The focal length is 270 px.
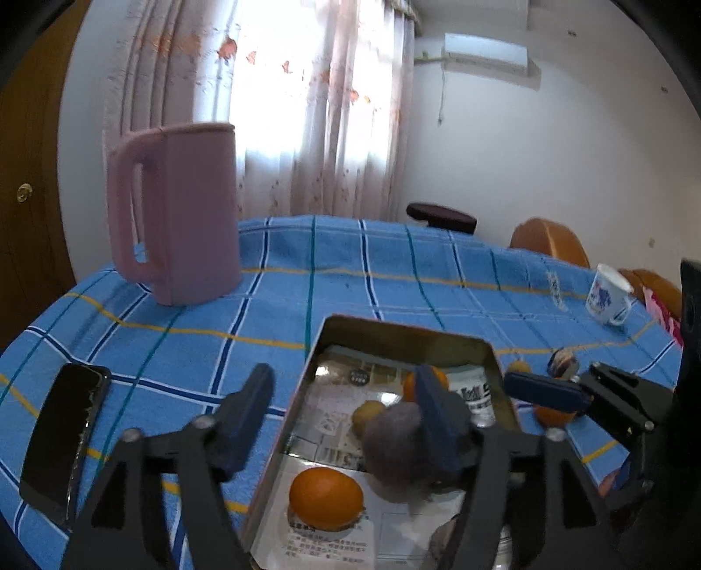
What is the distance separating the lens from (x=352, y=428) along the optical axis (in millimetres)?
176

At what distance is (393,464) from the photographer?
111 millimetres

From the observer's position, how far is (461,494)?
130 mm

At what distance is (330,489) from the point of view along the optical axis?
10.9 cm

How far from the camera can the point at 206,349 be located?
0.225 meters

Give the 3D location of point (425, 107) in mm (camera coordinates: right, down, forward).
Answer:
(792, -1846, 2002)

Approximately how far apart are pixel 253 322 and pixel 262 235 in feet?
0.619

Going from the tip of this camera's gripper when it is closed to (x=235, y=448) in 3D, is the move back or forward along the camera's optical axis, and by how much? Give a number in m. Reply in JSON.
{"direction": "back", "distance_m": 0.059}

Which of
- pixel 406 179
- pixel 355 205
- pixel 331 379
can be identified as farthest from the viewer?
pixel 406 179

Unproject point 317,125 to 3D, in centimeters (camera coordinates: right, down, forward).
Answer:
(-12.6, -88.6, 115.0)

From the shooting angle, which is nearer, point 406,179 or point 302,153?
point 302,153

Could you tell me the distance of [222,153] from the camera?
249 millimetres

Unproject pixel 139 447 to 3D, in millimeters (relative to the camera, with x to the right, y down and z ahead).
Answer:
(-63, 46, 55)

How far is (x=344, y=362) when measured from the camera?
0.231m

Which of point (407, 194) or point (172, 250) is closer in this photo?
point (172, 250)

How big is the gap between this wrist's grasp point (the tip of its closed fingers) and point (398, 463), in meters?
0.055

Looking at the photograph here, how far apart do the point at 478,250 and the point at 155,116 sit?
0.949 metres

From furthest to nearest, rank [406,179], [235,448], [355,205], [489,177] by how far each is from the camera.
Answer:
[406,179] > [489,177] > [355,205] > [235,448]

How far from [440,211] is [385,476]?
88.88 inches

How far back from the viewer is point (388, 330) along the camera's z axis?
8.83 inches

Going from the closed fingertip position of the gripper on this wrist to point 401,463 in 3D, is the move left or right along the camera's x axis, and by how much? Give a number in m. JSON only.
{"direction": "right", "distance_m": 0.028}

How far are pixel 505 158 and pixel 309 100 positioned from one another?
6.075ft

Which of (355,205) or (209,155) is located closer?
(209,155)

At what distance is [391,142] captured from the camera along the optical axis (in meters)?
1.946

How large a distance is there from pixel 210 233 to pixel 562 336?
0.504m

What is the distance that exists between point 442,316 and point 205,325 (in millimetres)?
278

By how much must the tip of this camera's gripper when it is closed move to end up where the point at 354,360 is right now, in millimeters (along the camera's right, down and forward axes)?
(11, 19, 104)
